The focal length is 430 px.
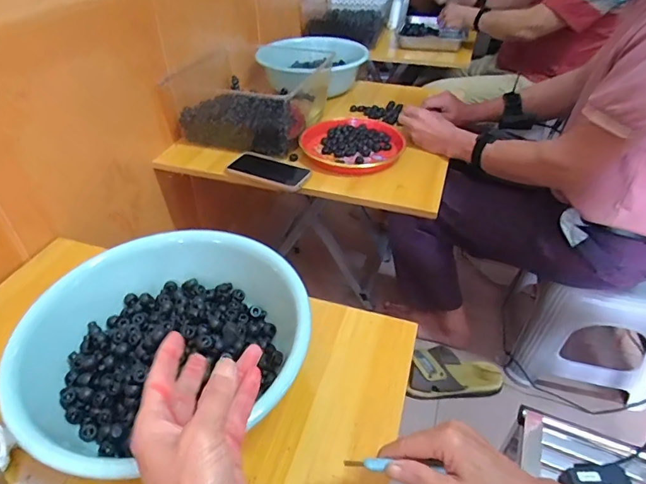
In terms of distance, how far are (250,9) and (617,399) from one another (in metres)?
1.294

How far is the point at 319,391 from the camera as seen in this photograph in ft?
1.792

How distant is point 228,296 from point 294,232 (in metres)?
0.623

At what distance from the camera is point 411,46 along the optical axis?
1.428m

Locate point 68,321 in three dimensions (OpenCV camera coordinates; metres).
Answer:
(-0.300, 0.093, 0.490)

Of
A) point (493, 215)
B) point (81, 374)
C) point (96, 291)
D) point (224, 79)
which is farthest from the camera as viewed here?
point (224, 79)

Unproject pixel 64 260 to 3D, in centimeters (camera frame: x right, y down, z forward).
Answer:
(-43.3, 3.1, 69.5)

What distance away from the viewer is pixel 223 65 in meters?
1.104

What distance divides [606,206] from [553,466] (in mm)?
427

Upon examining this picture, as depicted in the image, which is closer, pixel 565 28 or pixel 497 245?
pixel 497 245

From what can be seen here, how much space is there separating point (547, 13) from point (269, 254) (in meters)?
1.158

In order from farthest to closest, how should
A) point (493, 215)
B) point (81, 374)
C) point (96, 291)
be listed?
point (493, 215) → point (96, 291) → point (81, 374)

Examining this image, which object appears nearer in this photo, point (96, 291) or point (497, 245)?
point (96, 291)

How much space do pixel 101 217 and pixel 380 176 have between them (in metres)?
0.529

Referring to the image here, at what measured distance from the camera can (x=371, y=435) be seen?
54.9cm

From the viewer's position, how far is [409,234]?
0.980m

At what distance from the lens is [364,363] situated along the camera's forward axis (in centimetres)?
56.3

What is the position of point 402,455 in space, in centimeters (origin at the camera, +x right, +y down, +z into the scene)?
(6.6, 18.1, 36.7)

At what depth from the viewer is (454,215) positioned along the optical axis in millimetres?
895

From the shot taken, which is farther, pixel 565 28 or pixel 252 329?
pixel 565 28

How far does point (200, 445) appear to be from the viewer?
0.721ft

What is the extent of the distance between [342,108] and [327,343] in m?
0.765

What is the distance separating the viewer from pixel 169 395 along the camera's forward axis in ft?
0.874
